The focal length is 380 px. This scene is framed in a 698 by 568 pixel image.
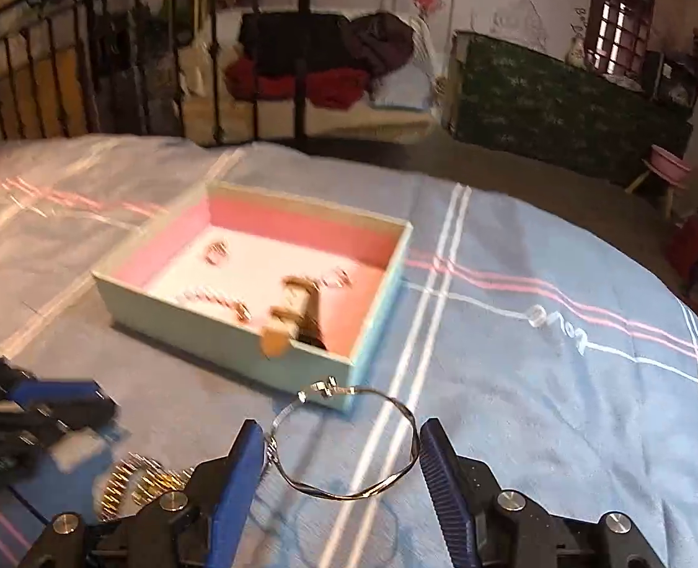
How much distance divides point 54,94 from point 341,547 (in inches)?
55.32

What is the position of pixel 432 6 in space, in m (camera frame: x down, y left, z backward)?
(-1.917, -0.576, -2.059)

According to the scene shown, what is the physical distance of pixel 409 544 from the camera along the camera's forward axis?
6.12 inches

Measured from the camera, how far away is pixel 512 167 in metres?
2.091

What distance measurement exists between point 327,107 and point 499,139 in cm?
137.8

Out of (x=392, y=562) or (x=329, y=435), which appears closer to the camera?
(x=392, y=562)

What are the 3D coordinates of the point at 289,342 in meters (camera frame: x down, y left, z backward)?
(0.030, 0.031, -0.195)

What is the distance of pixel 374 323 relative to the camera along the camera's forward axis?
0.217 m

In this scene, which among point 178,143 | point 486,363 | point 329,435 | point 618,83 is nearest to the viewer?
point 329,435

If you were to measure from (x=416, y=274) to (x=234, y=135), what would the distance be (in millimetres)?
1345

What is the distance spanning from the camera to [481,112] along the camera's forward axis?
7.070ft

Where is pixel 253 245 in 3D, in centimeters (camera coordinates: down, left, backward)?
(-3.7, 8.8, -34.4)

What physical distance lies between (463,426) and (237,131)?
148.1 centimetres

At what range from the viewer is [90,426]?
0.155 m

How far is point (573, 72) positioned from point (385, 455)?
2677 millimetres

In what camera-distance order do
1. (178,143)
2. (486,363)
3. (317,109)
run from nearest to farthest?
(486,363), (178,143), (317,109)

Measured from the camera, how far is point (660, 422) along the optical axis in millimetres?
222

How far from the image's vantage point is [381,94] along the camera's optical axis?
143.6cm

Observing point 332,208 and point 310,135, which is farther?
point 310,135

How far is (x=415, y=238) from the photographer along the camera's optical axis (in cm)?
37.5

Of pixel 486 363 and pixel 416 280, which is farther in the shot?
pixel 416 280

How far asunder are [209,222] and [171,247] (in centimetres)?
6.0

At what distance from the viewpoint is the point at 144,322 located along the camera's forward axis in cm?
23.9
